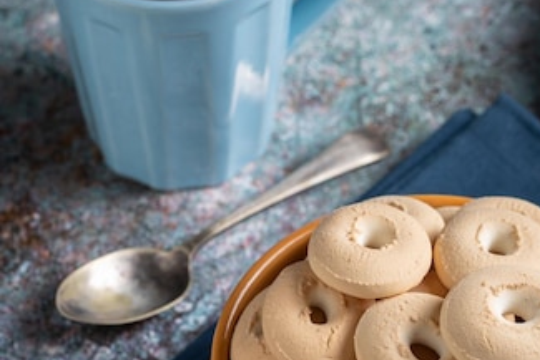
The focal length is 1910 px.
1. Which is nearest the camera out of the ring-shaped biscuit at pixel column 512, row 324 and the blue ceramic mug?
the ring-shaped biscuit
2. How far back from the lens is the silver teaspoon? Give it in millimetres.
670mm
